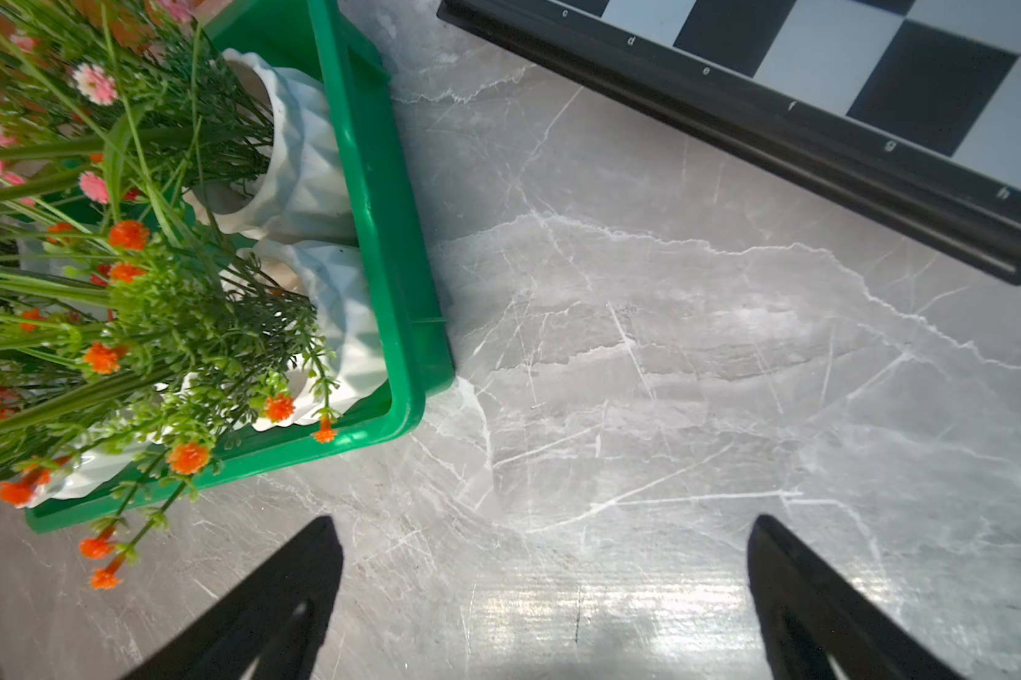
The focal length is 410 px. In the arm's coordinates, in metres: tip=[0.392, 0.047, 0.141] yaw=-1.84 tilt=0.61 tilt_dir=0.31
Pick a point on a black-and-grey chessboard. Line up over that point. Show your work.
Black-and-grey chessboard: pixel (957, 60)
Where the gripper would land: (633, 418)
Gap right in the picture ≈ 0.116 m
Gap up in the picture ≈ 0.131 m
Picture right, in the arm's axes = (cos(yaw), sin(yaw)) = (cos(-1.84), sin(-1.84)) = (-0.266, -0.964)
Picture up, in the arm's axes = (-sin(yaw), cos(yaw)) = (0.964, -0.266)
Move = gap right × picture right + gap up × picture up = 0.116 × (-0.266, -0.964) + 0.131 × (0.964, -0.266) = (0.095, -0.147) m
Goal = tip + move = (0.392, 0.047) + (0.095, -0.147) = (0.487, -0.100) m
Distance to move = √(0.095² + (-0.147)²) = 0.175 m
Lined up already (within 0.02 m)? 0.175 ≥ 0.02, so no
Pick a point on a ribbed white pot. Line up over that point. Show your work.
Ribbed white pot: pixel (299, 206)
Where the gripper would land: (633, 418)
Gap right in the picture ≈ -0.157 m
Gap up in the picture ≈ 0.101 m
Picture right, in the arm's axes = (cos(yaw), sin(yaw)) = (cos(-1.84), sin(-1.84)) = (-0.266, -0.964)
Picture up, in the arm's axes = (-sin(yaw), cos(yaw)) = (0.964, -0.266)
Move = gap right × picture right + gap up × picture up = -0.157 × (-0.266, -0.964) + 0.101 × (0.964, -0.266) = (0.139, 0.124) m
Goal = tip + move = (0.392, 0.047) + (0.139, 0.124) = (0.531, 0.171) m
Distance to move = √(0.139² + 0.124²) = 0.186 m
Lined up already (within 0.02 m)? 0.186 ≥ 0.02, so no
